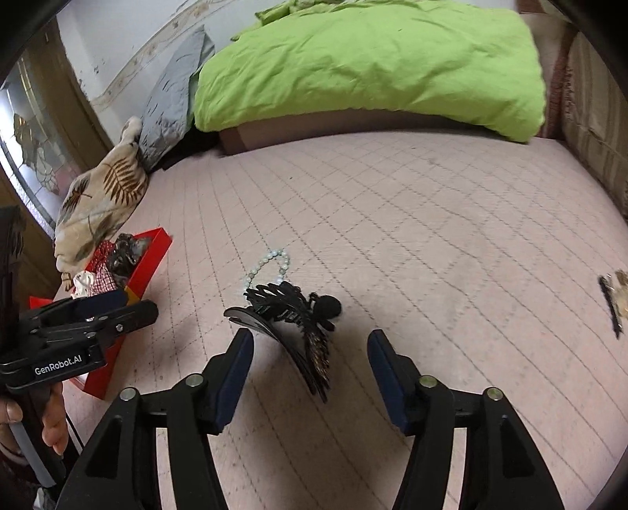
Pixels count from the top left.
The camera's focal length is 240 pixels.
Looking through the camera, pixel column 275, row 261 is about 241 millimeters away.
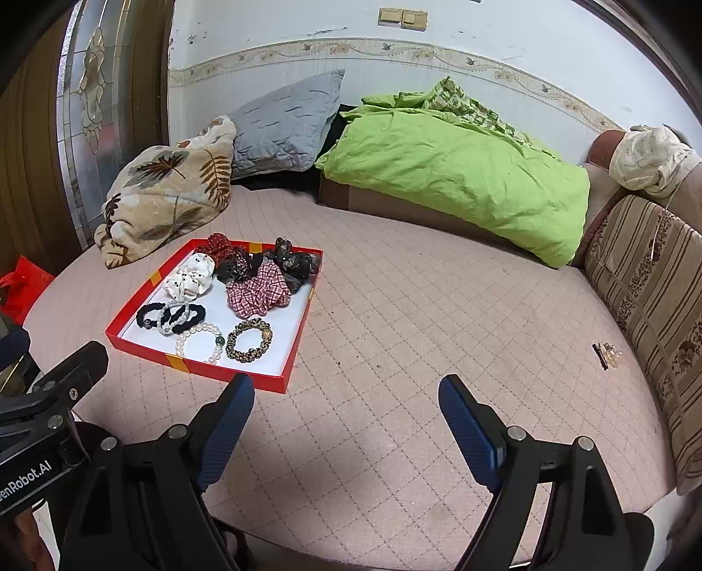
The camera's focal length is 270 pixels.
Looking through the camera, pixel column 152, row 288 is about 348 millimeters away.
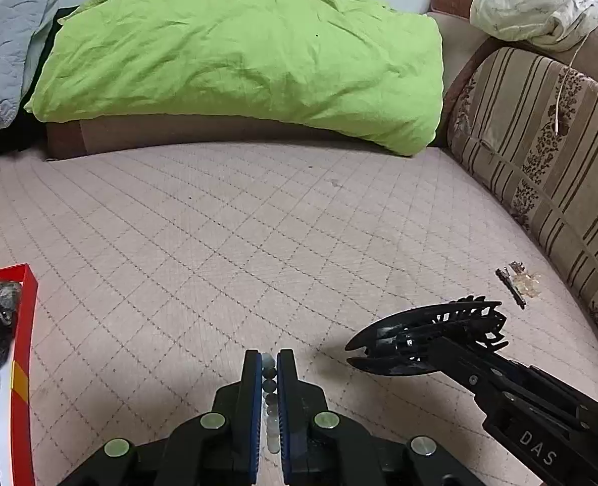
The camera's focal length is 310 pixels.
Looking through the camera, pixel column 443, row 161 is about 609 millimeters away.
